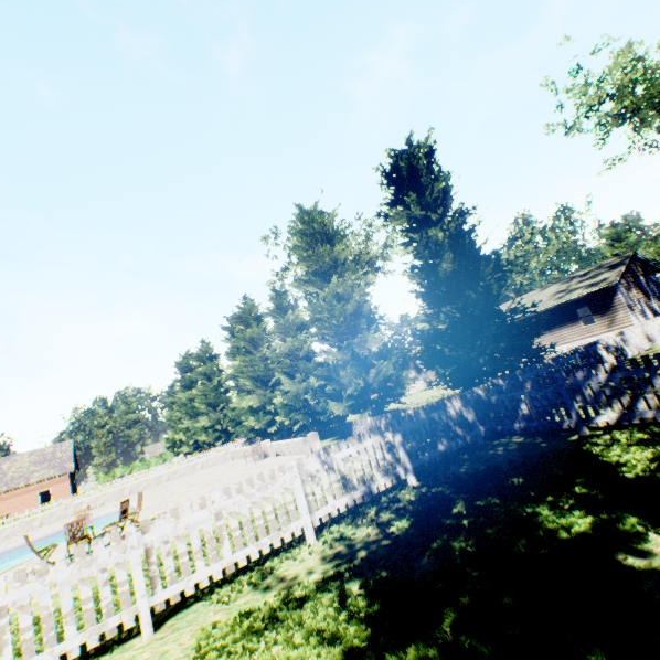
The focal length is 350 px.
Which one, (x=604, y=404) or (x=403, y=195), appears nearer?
(x=604, y=404)

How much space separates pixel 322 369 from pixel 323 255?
6329mm

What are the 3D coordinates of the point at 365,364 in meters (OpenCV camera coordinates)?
(1.90, 1.85, 19.01)

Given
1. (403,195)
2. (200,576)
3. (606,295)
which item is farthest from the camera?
(606,295)

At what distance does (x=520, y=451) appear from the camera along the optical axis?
7.93m

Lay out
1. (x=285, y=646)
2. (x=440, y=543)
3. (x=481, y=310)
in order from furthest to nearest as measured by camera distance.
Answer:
1. (x=481, y=310)
2. (x=440, y=543)
3. (x=285, y=646)

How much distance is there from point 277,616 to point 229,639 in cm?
58

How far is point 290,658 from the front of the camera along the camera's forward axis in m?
3.54

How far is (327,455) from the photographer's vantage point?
23.3ft

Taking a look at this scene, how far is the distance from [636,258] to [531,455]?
107 ft

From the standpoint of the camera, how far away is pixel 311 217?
19.5 meters

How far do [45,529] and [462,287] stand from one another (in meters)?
26.4

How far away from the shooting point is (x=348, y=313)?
62.4ft

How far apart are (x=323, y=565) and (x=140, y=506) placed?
33.6 feet

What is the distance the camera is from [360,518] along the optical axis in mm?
6892

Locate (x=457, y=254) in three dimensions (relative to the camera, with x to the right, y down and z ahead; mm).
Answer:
(4844, -2896, 13466)

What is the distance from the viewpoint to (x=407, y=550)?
5.06 metres

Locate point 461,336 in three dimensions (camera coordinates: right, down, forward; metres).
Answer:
(5.07, 0.22, 13.68)

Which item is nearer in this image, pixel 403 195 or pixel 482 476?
pixel 482 476

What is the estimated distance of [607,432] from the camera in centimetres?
746

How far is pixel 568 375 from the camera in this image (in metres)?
7.92

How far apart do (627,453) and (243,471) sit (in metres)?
17.0

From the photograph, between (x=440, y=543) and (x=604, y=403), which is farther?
(x=604, y=403)
